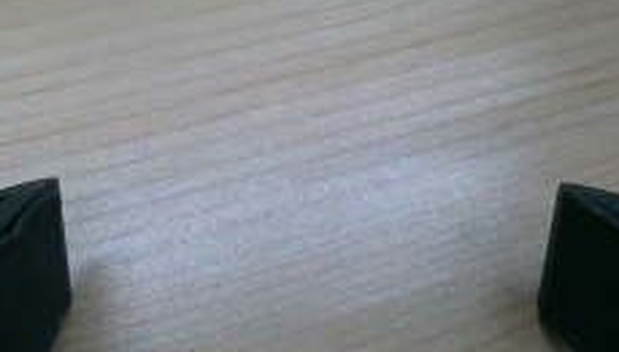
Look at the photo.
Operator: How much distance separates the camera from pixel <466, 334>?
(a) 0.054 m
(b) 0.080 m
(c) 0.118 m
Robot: c
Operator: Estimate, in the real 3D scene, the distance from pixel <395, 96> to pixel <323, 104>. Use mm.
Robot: 18 mm
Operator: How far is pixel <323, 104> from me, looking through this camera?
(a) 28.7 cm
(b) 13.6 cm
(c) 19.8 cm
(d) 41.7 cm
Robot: b
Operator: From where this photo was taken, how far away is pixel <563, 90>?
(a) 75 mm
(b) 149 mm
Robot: b
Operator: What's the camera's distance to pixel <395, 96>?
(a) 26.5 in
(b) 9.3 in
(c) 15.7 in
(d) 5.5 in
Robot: d
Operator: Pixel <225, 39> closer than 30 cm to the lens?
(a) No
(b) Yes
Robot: b
